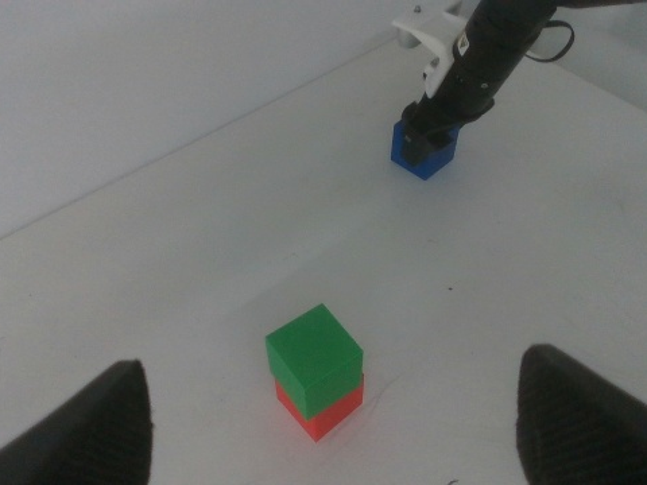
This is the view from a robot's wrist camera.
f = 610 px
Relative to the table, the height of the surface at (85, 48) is 6.8 inches.
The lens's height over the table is 18.4 inches.
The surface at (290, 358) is 4.1 inches above the table.
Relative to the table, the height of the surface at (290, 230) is 0.0 inches.
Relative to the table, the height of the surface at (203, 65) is 4.1 inches.
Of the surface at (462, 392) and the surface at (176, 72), the surface at (176, 72) is higher.
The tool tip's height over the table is 14.1 inches.
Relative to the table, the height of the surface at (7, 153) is 4.2 inches.
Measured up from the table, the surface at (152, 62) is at 5.2 inches.
